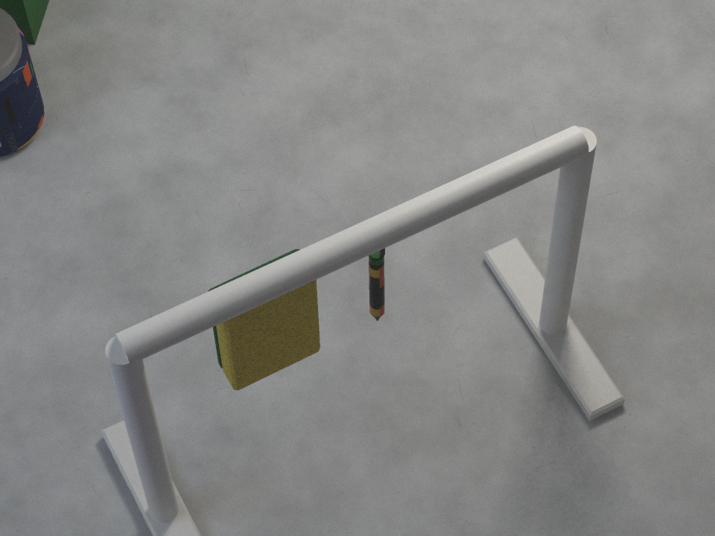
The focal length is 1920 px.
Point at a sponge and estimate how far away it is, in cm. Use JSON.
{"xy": [269, 334], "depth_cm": 124.6}
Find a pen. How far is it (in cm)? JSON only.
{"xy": [376, 284], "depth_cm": 126.2}
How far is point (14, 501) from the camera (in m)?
1.404
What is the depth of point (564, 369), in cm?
143.8
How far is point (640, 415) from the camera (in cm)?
143.1
